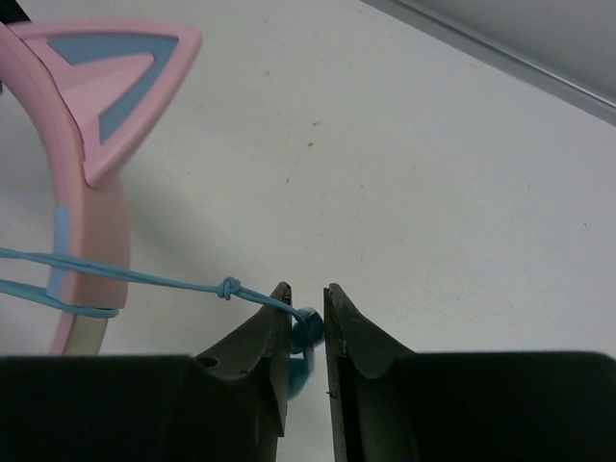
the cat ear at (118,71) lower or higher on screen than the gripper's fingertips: higher
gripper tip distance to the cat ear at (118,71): 9.6 centimeters
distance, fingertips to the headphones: 9.7 centimeters
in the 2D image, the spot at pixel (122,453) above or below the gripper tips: below
